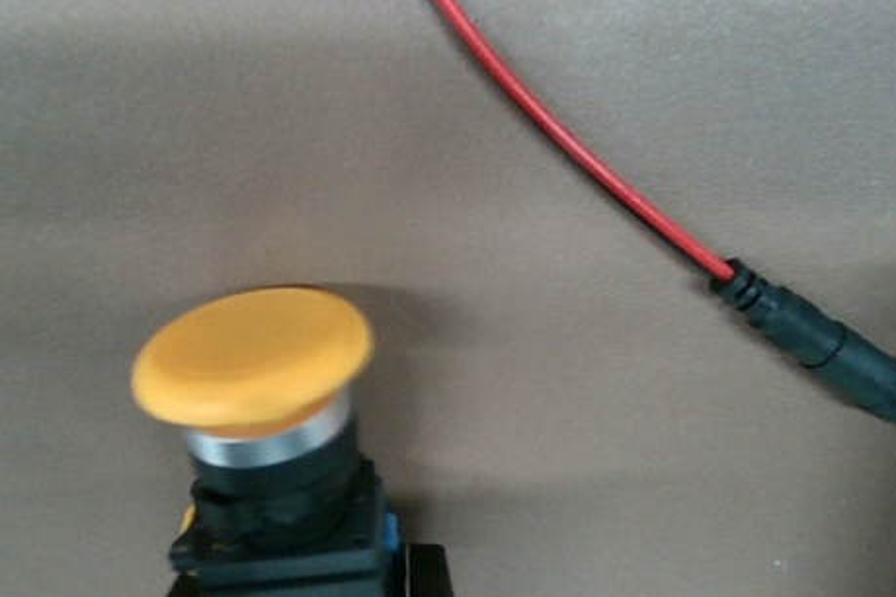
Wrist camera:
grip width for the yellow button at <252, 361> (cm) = 3.9
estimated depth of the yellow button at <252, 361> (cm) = 11.9
